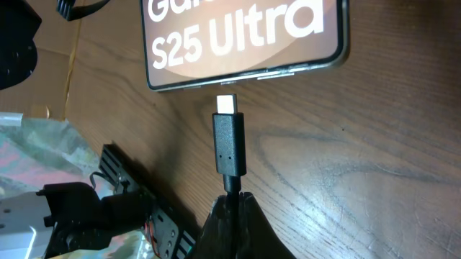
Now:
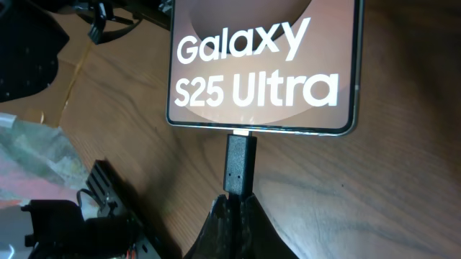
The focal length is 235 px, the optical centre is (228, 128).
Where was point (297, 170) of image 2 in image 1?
[296, 121]
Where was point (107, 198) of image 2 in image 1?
[120, 178]
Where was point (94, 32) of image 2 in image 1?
moved
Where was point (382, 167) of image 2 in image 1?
[382, 105]
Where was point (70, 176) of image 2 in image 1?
[86, 165]
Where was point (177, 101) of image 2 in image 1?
moved
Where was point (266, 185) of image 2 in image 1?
[267, 141]
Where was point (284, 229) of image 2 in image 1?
[289, 181]
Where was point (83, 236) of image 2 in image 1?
[100, 213]
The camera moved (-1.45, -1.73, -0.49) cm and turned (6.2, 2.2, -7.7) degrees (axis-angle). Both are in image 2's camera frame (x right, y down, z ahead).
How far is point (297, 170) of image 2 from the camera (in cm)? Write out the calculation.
In image 1: (296, 121)
Lens distortion: small
Corrected for the turn = (296, 121) rotated by (-6.2, -2.2, 7.7) degrees = (285, 155)
Parallax in y = 155 - 170 = -15 px
Pixels from centre = 155 - 128 = 27 px
Depth = (focal length * move down - pixels from centre * move ahead) / parallax = (235 * (-1.73) - 27 * (-0.49)) / (-15) = (-406.55 - (-13.23)) / (-15) = -393.32 / (-15) = 26.2 cm
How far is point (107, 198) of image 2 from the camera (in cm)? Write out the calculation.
In image 1: (120, 178)
Lens distortion: small
Corrected for the turn = (120, 178) rotated by (-6.2, -2.2, 7.7) degrees = (98, 190)
Parallax in x = 98 - 107 = -9 px, too small to triangulate
Depth by eye ~ 44.3 cm
